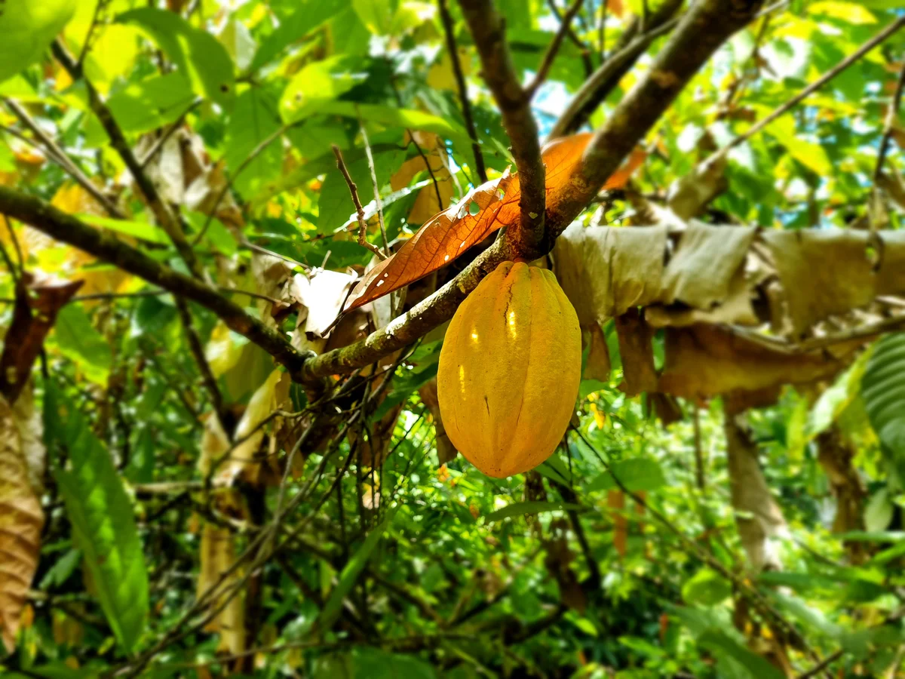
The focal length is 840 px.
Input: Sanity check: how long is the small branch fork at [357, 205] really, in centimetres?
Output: 9.8 centimeters
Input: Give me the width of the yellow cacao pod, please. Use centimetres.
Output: 11.1 centimeters
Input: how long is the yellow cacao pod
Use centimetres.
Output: 16.9 centimeters
